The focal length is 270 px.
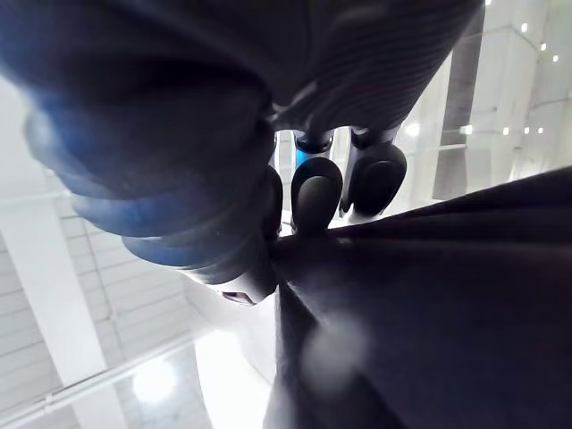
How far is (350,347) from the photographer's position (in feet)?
0.228

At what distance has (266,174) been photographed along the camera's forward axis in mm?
77

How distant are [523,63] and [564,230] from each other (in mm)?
364

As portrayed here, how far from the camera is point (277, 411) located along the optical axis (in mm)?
63

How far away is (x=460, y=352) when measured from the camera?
0.063 meters

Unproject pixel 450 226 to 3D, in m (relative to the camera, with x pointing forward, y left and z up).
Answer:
(0.099, -0.064, 0.000)

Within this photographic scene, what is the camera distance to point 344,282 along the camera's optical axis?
0.087 meters

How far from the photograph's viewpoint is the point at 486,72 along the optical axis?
340mm

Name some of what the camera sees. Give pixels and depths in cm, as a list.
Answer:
- black cloth (428,294): 7.6 cm

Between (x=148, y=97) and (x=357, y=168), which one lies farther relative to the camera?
(x=357, y=168)

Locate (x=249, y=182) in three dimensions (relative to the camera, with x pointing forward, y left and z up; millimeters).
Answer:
(63, 7, 10)

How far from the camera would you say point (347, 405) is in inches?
2.36

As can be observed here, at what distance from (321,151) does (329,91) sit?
43mm

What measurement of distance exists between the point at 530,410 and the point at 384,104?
0.079 metres

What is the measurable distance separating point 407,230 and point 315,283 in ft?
0.141

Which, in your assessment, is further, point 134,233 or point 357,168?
point 357,168

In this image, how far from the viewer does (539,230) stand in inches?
3.52

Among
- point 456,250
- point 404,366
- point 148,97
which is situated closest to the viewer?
point 148,97
